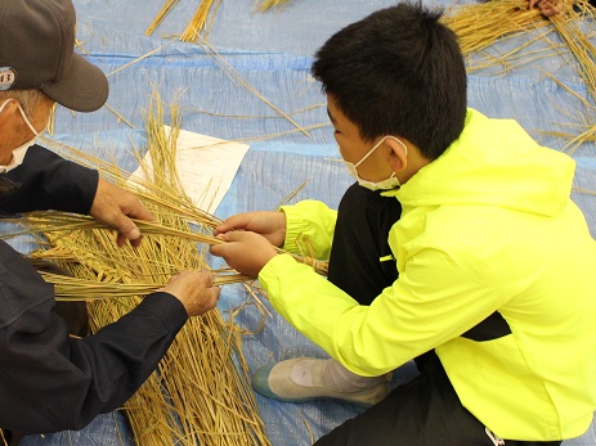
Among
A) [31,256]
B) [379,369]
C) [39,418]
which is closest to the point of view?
[39,418]

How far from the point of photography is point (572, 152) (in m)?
2.41

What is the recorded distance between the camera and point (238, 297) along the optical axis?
194 cm

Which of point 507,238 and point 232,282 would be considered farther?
point 232,282

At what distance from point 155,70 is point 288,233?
3.29ft

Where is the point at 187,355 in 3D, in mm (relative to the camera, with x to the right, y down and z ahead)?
(-234, 280, 1712)

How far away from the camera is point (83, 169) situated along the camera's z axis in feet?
5.20

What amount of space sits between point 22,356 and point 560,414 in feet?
3.04

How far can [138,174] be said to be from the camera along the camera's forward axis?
6.98 ft

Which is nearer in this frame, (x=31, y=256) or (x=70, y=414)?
(x=70, y=414)

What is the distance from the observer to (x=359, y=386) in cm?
169

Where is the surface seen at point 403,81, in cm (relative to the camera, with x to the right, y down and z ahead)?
(16, -22, 124)

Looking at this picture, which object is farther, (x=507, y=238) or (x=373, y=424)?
(x=373, y=424)

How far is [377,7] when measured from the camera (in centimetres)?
291

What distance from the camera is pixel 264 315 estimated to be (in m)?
1.91

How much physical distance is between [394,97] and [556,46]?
1.72 m

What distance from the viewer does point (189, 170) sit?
2.20 meters

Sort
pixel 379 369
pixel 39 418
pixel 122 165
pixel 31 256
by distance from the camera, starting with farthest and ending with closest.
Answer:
pixel 122 165
pixel 31 256
pixel 379 369
pixel 39 418

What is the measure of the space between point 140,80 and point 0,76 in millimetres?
1445

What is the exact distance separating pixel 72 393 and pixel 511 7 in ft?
7.36

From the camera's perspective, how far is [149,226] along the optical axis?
1.71 meters

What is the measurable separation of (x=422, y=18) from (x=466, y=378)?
0.66 metres

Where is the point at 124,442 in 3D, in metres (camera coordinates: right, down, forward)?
(-0.35, 0.45, 1.64)
